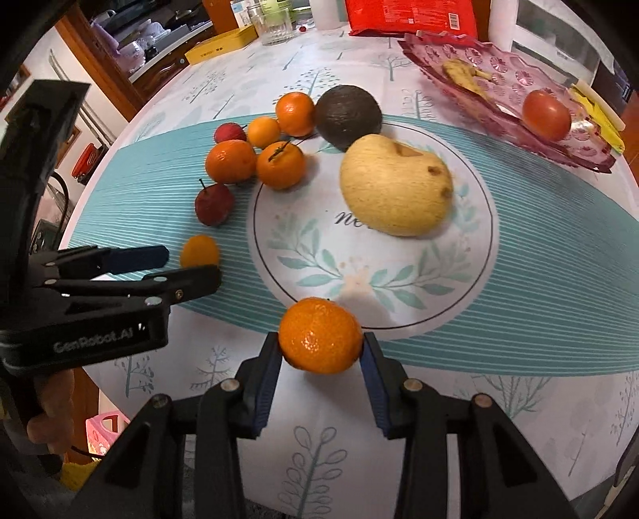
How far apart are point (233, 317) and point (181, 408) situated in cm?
10.3

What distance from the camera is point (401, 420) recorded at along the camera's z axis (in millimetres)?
62

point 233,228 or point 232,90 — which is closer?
point 233,228

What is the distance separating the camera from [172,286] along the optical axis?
0.347 feet

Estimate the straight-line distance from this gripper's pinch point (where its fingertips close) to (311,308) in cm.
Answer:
3.2

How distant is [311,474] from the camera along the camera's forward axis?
4.79 inches

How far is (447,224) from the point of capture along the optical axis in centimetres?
16.0

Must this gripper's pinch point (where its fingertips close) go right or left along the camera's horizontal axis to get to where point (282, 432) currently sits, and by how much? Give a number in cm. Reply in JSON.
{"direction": "left", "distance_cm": 2.6}

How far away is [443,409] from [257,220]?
0.17 m

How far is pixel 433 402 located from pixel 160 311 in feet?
0.33

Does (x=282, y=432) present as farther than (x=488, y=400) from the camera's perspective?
Yes

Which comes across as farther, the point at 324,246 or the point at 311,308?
the point at 324,246

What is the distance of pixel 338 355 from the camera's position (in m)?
0.10

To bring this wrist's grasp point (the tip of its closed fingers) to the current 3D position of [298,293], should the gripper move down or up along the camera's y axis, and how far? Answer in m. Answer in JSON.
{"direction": "up", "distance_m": 0.024}

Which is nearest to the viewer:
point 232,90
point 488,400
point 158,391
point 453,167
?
point 488,400

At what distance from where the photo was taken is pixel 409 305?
14.8 centimetres

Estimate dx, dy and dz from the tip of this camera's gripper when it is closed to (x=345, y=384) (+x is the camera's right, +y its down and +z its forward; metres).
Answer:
(0.014, 0.031, 0.010)

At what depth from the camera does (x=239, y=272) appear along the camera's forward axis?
17.4 centimetres

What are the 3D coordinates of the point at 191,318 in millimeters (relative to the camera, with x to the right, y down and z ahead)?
(-100, 34, 169)

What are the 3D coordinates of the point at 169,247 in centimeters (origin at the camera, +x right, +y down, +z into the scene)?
(-14.2, -2.6, 19.6)

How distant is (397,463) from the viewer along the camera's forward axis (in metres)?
0.12

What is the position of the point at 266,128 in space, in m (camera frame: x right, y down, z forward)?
(-0.048, -0.132, 0.189)

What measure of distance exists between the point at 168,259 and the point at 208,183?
88 millimetres

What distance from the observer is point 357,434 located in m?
0.13

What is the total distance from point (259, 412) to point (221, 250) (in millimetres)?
145

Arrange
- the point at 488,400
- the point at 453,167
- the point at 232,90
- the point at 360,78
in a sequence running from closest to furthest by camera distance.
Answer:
the point at 488,400
the point at 453,167
the point at 360,78
the point at 232,90

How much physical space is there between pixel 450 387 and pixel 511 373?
49 millimetres
